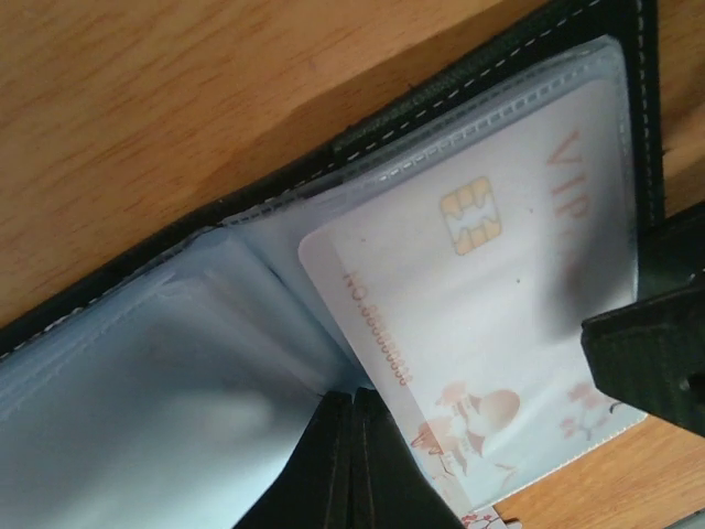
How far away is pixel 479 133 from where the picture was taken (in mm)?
64

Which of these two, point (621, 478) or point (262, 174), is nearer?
point (262, 174)

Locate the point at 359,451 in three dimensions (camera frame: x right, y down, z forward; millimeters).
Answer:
(2, 31, 69)

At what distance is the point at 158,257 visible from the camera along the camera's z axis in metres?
0.073

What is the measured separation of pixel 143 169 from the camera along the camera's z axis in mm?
68

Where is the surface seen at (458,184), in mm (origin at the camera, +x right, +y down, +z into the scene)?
(17, -12, 66)

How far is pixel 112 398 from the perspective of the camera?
7.0 cm

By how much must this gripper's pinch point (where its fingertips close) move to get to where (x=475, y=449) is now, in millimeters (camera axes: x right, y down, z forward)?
(28, 9, 2)

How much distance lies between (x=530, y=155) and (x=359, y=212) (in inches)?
1.11

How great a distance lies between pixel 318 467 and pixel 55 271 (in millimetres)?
55

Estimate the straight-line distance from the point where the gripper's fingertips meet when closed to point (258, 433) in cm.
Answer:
2.2

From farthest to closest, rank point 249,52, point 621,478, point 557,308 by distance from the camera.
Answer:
point 621,478 > point 557,308 > point 249,52

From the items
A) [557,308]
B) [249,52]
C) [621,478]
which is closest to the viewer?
[249,52]

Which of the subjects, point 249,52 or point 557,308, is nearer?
point 249,52

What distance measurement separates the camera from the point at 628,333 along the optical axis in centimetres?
7.0

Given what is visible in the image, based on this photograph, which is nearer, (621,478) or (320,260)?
(320,260)

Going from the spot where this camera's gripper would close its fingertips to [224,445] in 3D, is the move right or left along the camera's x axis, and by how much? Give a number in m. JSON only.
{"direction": "left", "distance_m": 0.024}

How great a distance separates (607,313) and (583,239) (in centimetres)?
1.4

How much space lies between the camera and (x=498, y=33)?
7.0cm

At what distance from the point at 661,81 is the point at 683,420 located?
0.061 metres

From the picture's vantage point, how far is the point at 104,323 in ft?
0.216

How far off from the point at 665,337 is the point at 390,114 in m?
0.055

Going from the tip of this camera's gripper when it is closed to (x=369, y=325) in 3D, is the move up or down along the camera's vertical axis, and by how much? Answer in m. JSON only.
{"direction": "up", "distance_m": 0.023}

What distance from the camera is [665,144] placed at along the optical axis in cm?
8.8

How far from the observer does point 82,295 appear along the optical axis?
0.075 metres

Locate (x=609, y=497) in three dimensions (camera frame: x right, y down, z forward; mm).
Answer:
(101, 91, 165)

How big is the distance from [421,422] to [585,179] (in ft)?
0.182
